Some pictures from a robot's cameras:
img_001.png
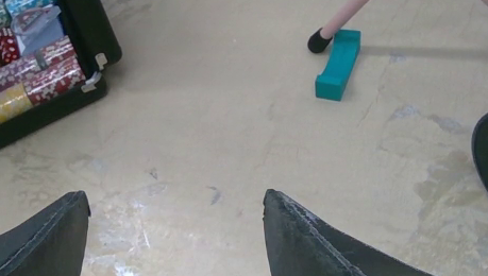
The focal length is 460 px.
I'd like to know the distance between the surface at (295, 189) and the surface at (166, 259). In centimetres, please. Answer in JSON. {"value_cm": 13.1}
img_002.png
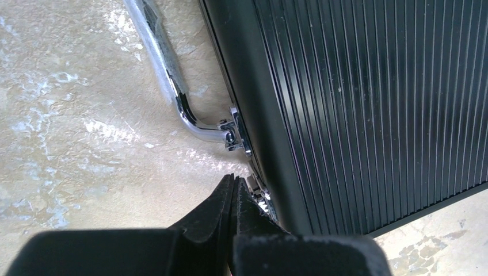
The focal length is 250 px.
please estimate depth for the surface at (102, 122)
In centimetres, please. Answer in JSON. {"value_cm": 15.9}
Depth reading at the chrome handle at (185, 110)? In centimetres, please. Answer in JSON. {"value_cm": 15.8}
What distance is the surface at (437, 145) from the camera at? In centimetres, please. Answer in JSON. {"value_cm": 14.6}
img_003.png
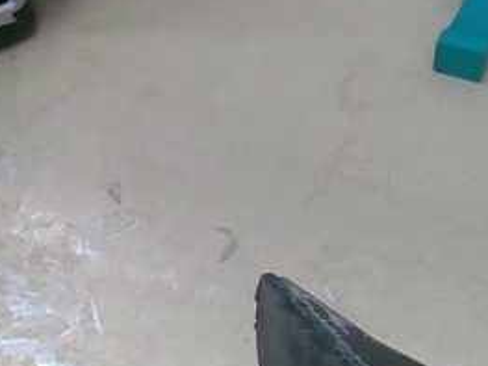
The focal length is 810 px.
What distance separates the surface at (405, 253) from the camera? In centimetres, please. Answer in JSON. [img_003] {"value_cm": 39.8}
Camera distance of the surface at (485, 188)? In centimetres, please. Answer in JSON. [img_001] {"value_cm": 39.8}
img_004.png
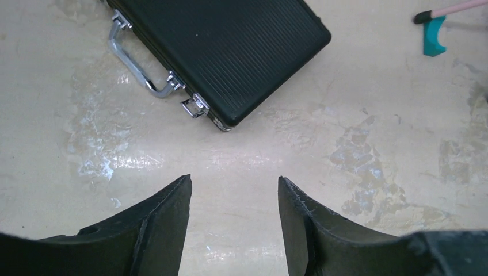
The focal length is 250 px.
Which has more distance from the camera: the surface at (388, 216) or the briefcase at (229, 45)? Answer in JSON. {"value": "surface at (388, 216)"}
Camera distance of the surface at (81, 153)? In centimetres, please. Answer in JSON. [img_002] {"value_cm": 16.4}
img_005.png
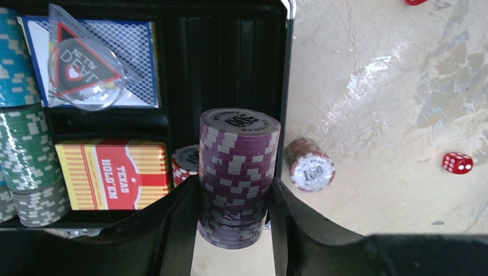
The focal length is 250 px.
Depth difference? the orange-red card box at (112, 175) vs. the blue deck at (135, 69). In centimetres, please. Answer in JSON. {"value_cm": 3.2}
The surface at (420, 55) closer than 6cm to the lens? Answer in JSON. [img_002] {"value": false}
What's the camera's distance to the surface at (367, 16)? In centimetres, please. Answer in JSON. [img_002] {"value_cm": 10.7}
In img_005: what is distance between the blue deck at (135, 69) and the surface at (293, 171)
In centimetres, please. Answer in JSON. {"value_cm": 15.3}
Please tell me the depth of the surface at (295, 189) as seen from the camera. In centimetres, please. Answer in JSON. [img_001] {"value_cm": 42.4}
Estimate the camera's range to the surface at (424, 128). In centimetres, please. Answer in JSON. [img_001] {"value_cm": 44.0}
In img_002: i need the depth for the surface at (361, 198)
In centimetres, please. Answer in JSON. {"value_cm": 14.8}
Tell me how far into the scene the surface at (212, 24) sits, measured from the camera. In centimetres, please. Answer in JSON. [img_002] {"value_cm": 10.2}
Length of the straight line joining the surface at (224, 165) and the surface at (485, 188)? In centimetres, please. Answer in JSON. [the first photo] {"value_cm": 21.8}
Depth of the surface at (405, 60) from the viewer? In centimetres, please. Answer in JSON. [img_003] {"value_cm": 45.5}
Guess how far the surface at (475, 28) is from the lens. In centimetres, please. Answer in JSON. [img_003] {"value_cm": 43.7}
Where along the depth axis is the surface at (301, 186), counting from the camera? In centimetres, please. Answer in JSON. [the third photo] {"value_cm": 42.3}
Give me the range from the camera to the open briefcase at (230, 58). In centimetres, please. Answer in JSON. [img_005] {"value_cm": 20.3}
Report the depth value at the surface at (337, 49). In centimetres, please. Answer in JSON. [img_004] {"value_cm": 42.5}
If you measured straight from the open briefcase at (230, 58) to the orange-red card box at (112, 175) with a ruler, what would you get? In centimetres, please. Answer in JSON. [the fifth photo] {"value_cm": 14.6}
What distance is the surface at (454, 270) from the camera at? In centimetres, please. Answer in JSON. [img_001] {"value_cm": 36.4}
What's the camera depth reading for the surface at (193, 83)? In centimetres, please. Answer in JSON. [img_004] {"value_cm": 30.2}
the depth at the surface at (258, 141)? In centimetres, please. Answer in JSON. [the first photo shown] {"value_cm": 46.1}
